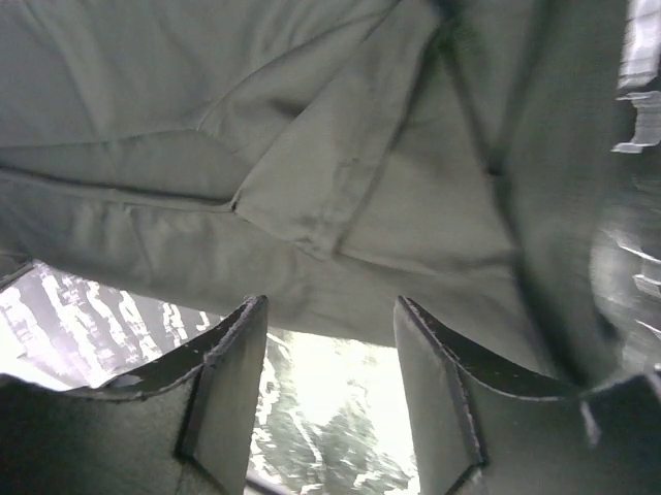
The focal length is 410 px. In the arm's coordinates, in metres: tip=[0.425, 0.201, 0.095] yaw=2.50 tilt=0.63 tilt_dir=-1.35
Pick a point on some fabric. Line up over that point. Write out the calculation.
Fabric: pixel (205, 154)
Spot straight below the gripper: (407, 224)
Gap right in the picture ≈ -0.137 m
Gap up in the picture ≈ 0.023 m
Picture right, in the arm's axes = (cos(yaw), sin(yaw)) = (cos(2.50), sin(2.50)) = (-0.801, 0.598)
Picture up, in the arm's axes = (-sin(yaw), cos(yaw)) = (-0.598, -0.801)
Move = gap right · picture right + gap up · picture up = -0.137 · (-0.801, 0.598) + 0.023 · (-0.598, -0.801) = (0.096, -0.100) m
Target = tip + move = (0.425, 0.201) + (0.096, -0.100) = (0.521, 0.101) m
Distance to move = √(0.096² + (-0.100)²) = 0.139 m
Lined up already (within 0.02 m)? 0.139 ≥ 0.02, so no
